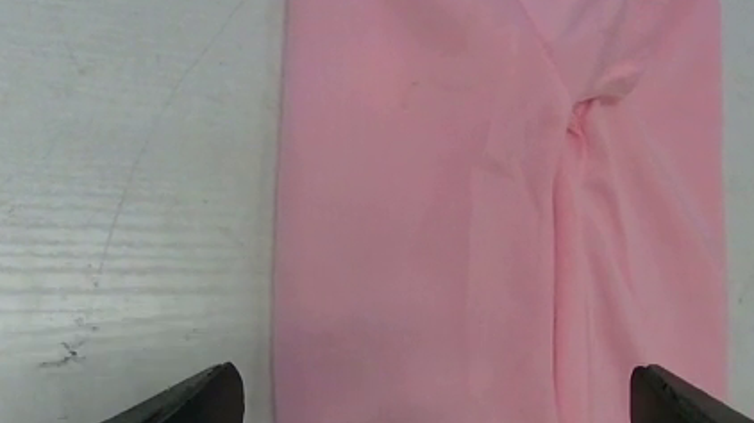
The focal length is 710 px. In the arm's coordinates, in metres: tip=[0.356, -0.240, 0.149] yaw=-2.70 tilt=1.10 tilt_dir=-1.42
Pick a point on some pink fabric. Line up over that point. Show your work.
Pink fabric: at (502, 182)
Going straight down, the gripper lands at: (289, 386)
Error right in the image: about 0.087 m
Error up in the image: about 0.087 m
Image right, in the arm's axes = (cos(yaw), sin(yaw)) = (cos(-2.70), sin(-2.70)) = (-0.904, -0.427)
Image up, in the arm's axes = (-sin(yaw), cos(yaw)) = (0.427, -0.904)
Move = error right * image right + error up * image up = 0.087 * (-0.904, -0.427) + 0.087 * (0.427, -0.904) = (-0.041, -0.116) m
Goal = tip + move = (0.356, -0.240) + (-0.041, -0.116) = (0.315, -0.356) m
Length of the move = sqrt((-0.041)^2 + (-0.116)^2) = 0.123 m
Lined up before moving (within 0.02 m)? 0.123 >= 0.02, so no
